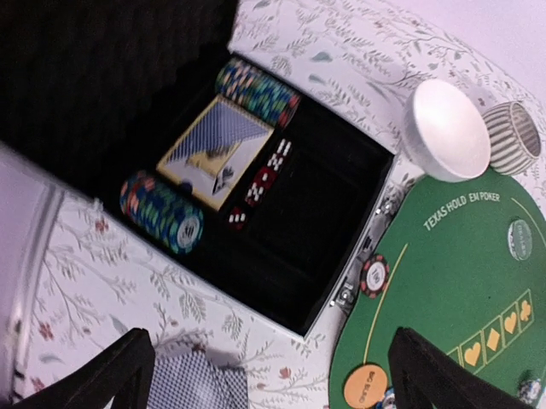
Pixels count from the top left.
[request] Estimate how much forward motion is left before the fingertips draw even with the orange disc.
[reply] It's 7.5 cm.
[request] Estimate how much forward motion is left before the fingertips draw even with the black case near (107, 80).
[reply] Roughly 10.6 cm.
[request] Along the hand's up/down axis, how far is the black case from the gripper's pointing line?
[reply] The black case is 9.0 cm up.
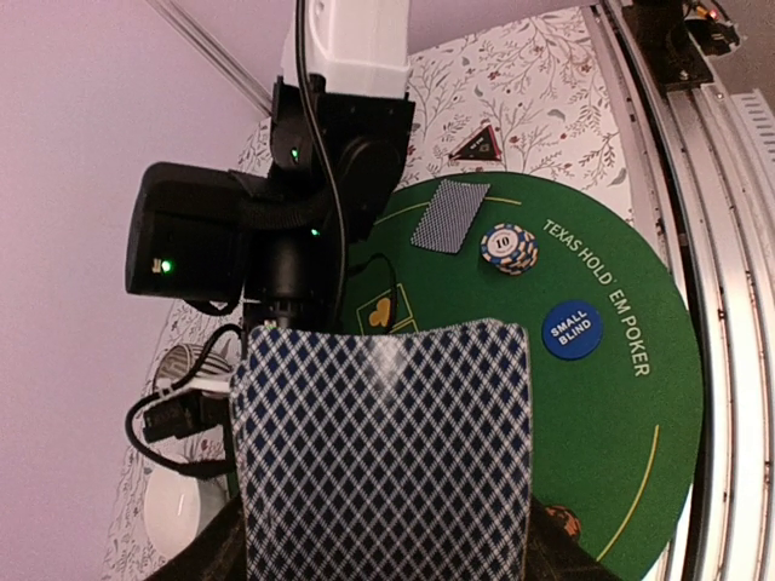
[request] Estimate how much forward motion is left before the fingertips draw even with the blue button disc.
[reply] It's 19.2 cm.
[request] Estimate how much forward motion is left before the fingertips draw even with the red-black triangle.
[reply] Roughly 40.1 cm.
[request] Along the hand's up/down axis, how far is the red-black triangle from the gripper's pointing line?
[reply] The red-black triangle is 3.7 cm up.
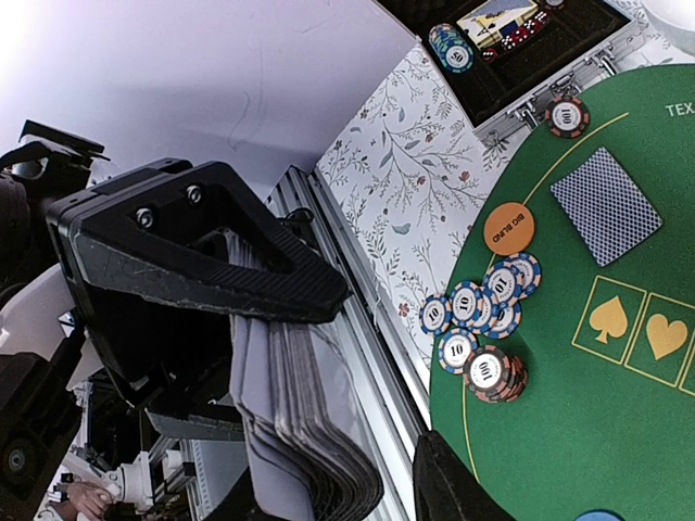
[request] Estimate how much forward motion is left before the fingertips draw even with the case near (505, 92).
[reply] It's 29.8 cm.
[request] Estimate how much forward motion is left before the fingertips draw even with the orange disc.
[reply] Roughly 22.0 cm.
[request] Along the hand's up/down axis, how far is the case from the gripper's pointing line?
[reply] The case is 10.0 cm up.
